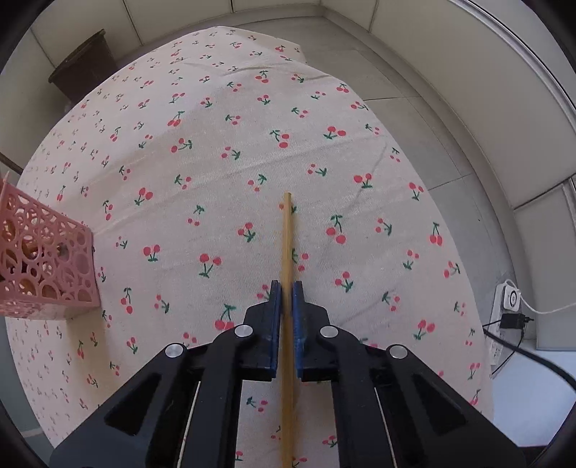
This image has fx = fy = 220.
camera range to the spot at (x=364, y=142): 0.152 meters
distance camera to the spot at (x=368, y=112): 0.164 meters
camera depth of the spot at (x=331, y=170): 0.144 meters
